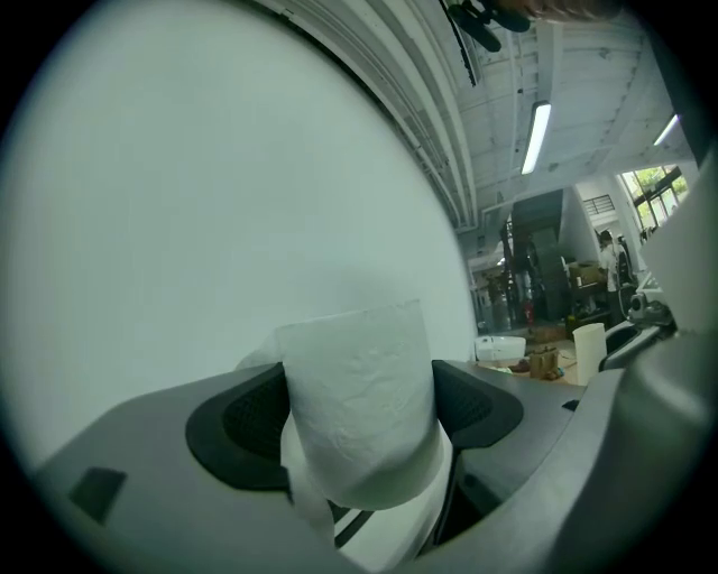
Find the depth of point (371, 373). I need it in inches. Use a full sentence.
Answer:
Point (371, 373) appears at a camera distance of 2.9 inches.
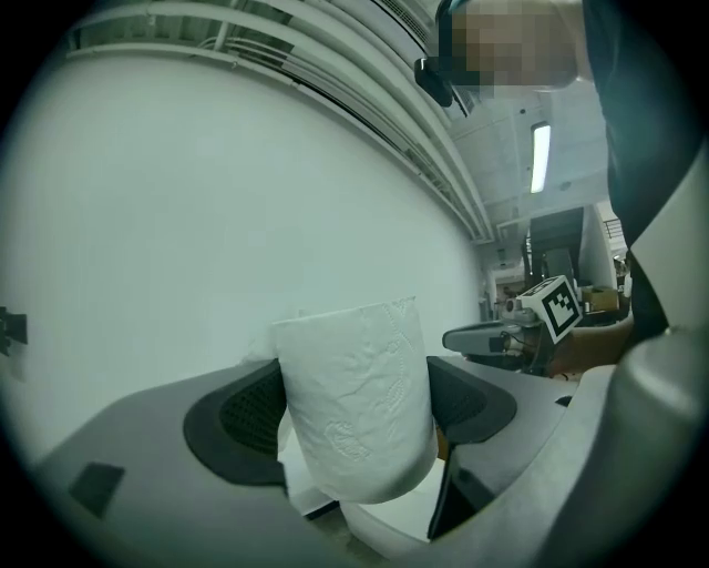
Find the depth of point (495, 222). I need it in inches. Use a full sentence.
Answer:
Point (495, 222) appears at a camera distance of 97.7 inches.
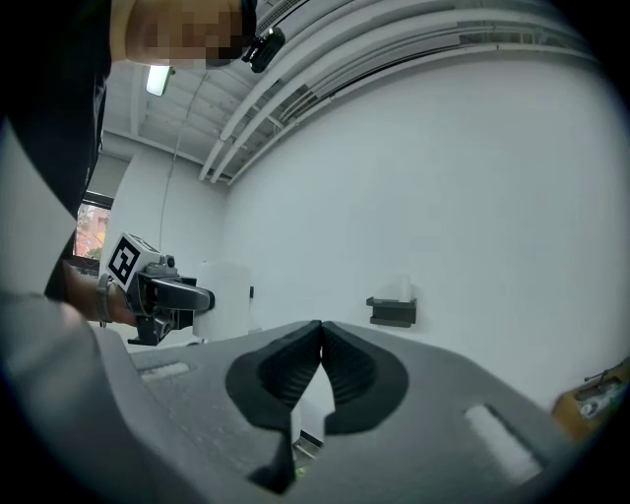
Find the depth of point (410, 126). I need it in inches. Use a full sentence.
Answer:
Point (410, 126) appears at a camera distance of 21.9 inches.
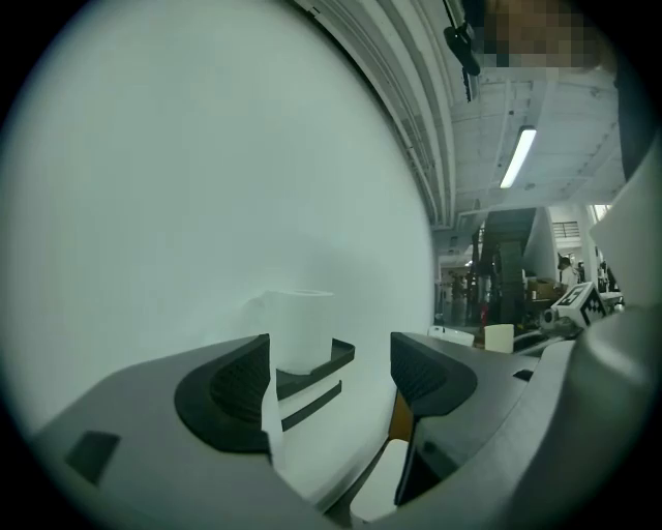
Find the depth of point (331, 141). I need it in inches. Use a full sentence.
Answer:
Point (331, 141) appears at a camera distance of 15.0 inches.
